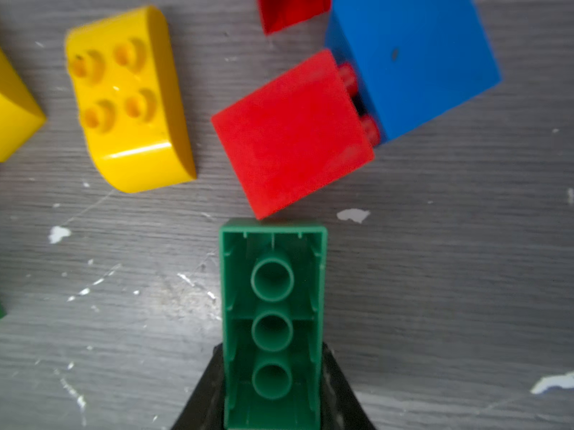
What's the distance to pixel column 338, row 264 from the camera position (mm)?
104 mm
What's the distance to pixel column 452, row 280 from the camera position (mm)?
103 mm
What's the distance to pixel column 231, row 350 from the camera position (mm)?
75 mm
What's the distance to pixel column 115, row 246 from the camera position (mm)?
109 mm
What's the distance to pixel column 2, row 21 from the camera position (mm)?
100 mm
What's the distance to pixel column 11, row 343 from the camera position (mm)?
117 mm
